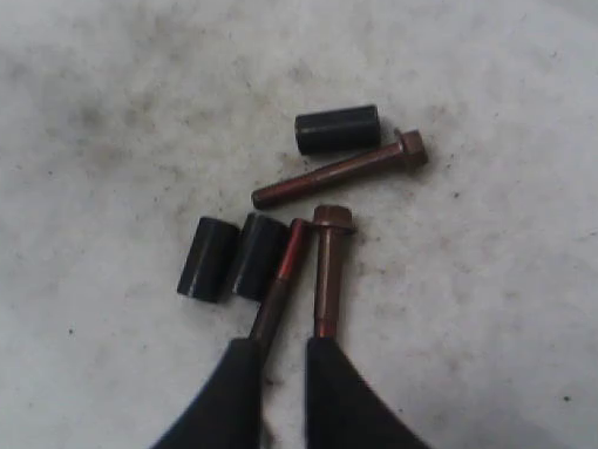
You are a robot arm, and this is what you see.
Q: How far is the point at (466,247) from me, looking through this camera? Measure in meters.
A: About 0.222 m
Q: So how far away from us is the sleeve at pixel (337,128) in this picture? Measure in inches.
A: About 9.1 in
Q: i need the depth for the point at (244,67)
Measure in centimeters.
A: About 26.8 cm
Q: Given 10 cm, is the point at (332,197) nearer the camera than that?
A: No
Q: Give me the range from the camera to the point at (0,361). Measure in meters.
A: About 0.251 m
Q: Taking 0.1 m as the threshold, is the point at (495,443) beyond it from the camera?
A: Yes
